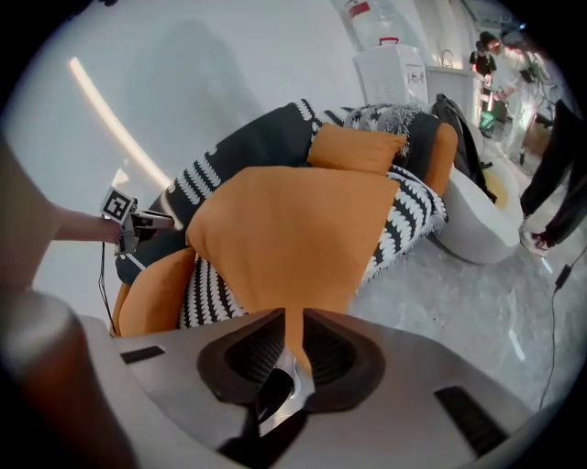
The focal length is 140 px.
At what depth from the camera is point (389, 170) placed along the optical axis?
32.5cm

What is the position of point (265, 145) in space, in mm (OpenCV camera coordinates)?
(-132, -405, 524)

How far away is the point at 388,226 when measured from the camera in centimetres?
27.2

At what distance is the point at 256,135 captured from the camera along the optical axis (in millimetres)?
500

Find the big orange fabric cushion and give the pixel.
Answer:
[293,239]

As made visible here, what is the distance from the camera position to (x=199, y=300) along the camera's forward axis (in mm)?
370

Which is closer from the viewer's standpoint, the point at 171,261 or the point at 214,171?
the point at 171,261

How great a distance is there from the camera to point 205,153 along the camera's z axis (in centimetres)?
48.6

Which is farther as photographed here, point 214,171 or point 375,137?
point 214,171

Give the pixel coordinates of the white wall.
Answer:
(212,65)

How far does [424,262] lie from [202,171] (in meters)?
1.03

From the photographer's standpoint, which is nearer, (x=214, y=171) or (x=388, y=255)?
(x=388, y=255)

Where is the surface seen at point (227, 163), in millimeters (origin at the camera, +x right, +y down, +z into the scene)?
(-292, -324, 517)

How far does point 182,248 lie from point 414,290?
1.08 metres

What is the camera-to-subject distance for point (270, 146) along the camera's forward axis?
530 mm

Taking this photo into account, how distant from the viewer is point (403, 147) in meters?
0.26

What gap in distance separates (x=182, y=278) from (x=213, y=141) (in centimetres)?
57.7

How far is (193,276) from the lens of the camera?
0.44m

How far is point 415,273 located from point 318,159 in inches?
23.11
